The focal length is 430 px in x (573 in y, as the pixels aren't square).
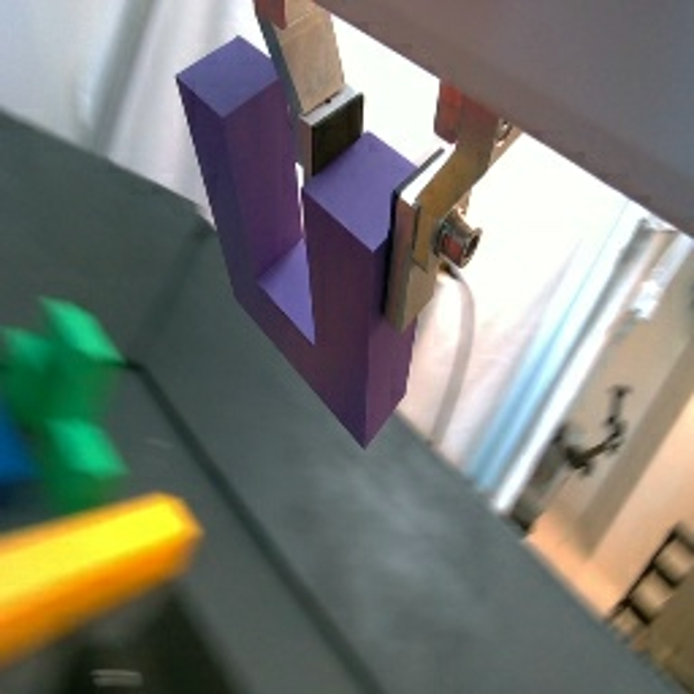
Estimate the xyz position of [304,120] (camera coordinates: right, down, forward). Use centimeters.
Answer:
(-1.0, -5.1, 12.6)

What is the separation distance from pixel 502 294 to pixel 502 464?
0.563 ft

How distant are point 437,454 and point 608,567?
1.78m

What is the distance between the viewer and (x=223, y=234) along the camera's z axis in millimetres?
201

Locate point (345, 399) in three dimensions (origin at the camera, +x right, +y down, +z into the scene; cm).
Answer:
(0.3, 1.6, 18.4)

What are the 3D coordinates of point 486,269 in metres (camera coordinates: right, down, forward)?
(0.205, -0.083, 0.587)

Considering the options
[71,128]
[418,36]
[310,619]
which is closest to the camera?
[418,36]

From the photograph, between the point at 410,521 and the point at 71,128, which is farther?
the point at 71,128

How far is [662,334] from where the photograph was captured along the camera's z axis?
6.206ft

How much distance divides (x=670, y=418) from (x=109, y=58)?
218.0 cm

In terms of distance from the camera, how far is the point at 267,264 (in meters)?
0.20

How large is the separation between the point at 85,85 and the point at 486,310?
944mm

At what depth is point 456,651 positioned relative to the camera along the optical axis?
0.43 m

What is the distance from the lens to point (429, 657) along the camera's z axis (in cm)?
42.7

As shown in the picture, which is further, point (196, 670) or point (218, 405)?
point (218, 405)

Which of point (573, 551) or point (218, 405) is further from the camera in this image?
point (573, 551)

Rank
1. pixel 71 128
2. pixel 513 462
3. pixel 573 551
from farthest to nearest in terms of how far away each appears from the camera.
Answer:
pixel 573 551
pixel 71 128
pixel 513 462

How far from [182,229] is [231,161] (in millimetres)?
553

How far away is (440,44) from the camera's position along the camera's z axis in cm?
7.5

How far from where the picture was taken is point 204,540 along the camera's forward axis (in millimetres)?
431

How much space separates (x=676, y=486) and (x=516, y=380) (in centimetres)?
168.5

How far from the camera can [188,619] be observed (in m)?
0.32

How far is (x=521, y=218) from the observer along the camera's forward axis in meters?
0.57
